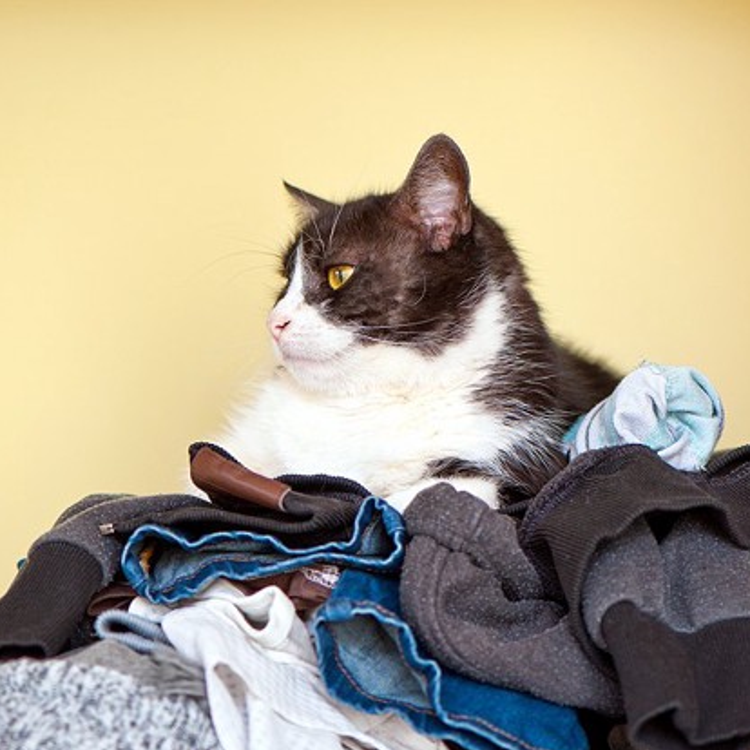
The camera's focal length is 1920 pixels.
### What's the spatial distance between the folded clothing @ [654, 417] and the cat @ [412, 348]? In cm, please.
Approximately 14.4cm.

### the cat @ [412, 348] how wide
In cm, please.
Approximately 18.5cm.

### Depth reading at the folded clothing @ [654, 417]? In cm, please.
Approximately 94.7cm.

